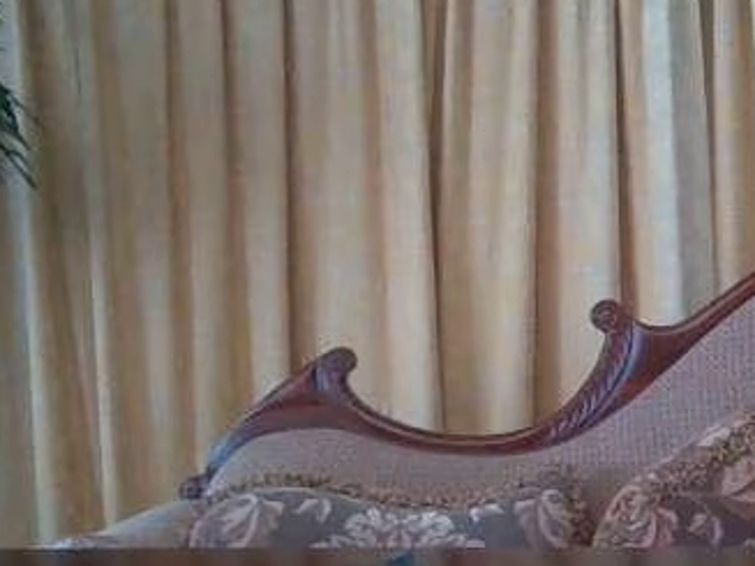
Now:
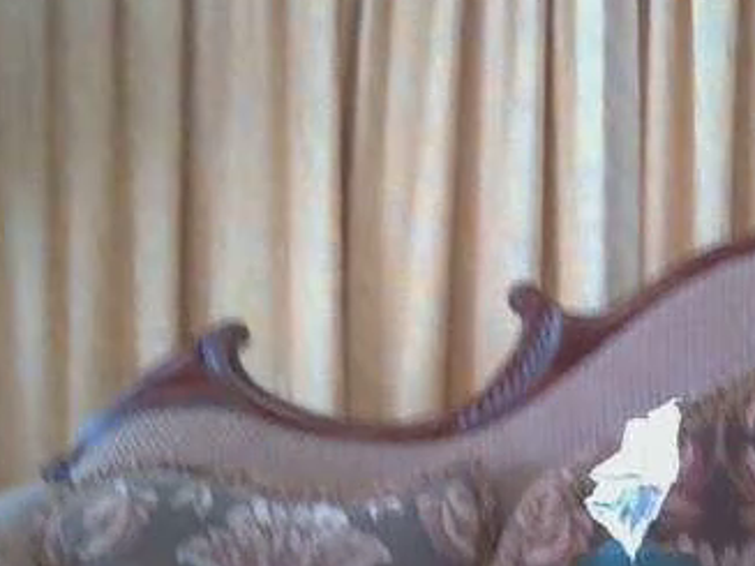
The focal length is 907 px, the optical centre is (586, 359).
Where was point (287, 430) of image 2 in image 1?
[394, 445]
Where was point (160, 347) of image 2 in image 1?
[274, 375]
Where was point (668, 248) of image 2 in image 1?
[741, 260]
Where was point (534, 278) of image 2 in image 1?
[614, 294]
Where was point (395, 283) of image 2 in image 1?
[485, 307]
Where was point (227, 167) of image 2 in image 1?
[328, 208]
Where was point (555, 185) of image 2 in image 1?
[630, 208]
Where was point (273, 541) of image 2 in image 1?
[387, 543]
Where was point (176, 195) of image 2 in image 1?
[284, 236]
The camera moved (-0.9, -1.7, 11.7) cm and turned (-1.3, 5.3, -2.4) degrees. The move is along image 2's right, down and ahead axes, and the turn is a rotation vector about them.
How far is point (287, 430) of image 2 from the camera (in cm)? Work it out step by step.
Match in image 1: (394, 445)
Lens distortion: small
Without the rotation = (394, 445) rotated by (1.3, -5.3, 2.4) degrees = (302, 416)
Disparity in x = 302 - 287 = 15 px
Pixels from centre = 302 - 586 = -284 px
Depth = (focal length * move right - pixels from centre * move ahead) / disparity = (907 * (-0.9) - (-284) * 11.7) / 15 = (-816.3 - (-3322.8)) / 15 = 2506.5 / 15 = 167.1 cm
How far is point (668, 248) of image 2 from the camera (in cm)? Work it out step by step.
Match in image 1: (741, 260)
Lens distortion: small
Without the rotation = (741, 260) rotated by (1.3, -5.3, 2.4) degrees = (660, 245)
Disparity in x = 660 - 668 = -8 px, too small to triangulate
Depth by eye: about 220.8 cm
